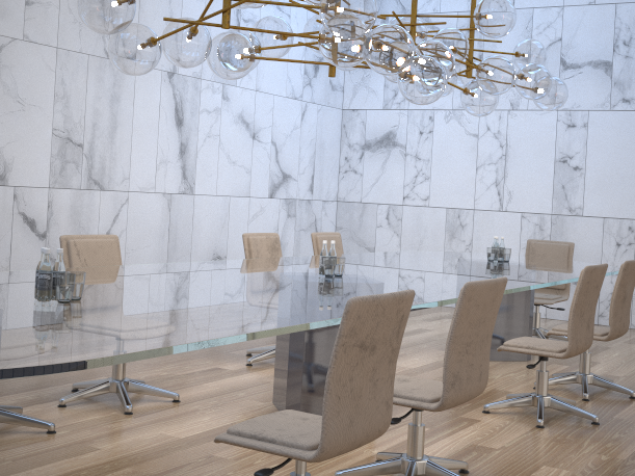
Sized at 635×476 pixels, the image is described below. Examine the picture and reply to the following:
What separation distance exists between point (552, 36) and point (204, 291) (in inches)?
305

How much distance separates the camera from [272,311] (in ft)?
12.7

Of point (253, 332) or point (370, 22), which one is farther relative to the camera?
point (370, 22)

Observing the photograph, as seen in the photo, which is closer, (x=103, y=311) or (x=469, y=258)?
(x=103, y=311)

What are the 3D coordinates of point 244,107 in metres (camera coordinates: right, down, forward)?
(-0.84, -1.51, 10.61)

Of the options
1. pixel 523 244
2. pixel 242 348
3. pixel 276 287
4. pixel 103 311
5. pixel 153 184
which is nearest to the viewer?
pixel 103 311

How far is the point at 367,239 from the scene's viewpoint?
40.3 ft

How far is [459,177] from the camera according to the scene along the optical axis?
11.6m

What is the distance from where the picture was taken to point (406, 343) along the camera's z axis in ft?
28.1

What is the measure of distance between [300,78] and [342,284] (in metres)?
6.75

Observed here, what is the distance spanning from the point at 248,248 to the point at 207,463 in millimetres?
2878

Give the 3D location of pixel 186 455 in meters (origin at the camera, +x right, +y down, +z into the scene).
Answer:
(-0.65, 1.08, 4.66)

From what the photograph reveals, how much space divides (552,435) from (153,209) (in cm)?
527

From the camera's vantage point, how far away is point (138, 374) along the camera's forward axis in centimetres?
656

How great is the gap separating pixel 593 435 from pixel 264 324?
2.82 meters

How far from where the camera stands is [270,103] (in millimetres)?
11040

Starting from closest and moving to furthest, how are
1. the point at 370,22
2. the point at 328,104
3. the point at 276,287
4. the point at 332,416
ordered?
the point at 332,416 < the point at 370,22 < the point at 276,287 < the point at 328,104

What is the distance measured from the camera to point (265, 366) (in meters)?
7.10

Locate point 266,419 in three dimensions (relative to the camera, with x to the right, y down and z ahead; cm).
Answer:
(-19, 69, 358)

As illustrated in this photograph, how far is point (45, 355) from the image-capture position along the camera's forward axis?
2645 millimetres

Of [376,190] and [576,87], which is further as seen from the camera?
[376,190]

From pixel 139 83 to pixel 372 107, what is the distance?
3.96m

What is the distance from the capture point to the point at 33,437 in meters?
4.86
